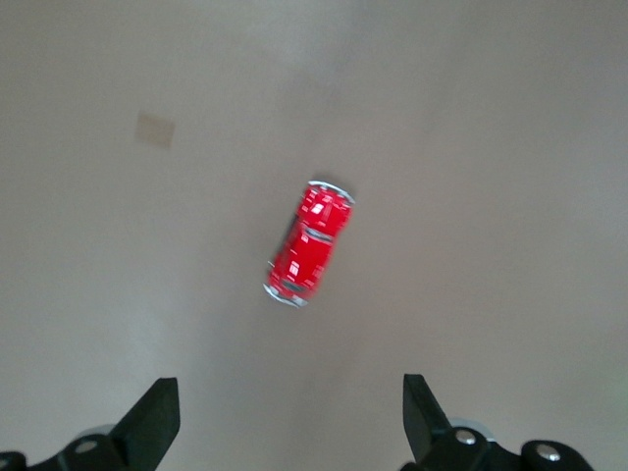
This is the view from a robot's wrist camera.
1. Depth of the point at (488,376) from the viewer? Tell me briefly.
42.3 cm or so.
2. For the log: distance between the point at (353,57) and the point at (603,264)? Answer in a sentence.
The distance is about 34.3 cm.
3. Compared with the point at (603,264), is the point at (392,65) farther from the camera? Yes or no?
No
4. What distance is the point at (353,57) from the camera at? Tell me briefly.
Depth: 32.0 cm.
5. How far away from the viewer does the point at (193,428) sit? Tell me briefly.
Looks like 38.9 cm.
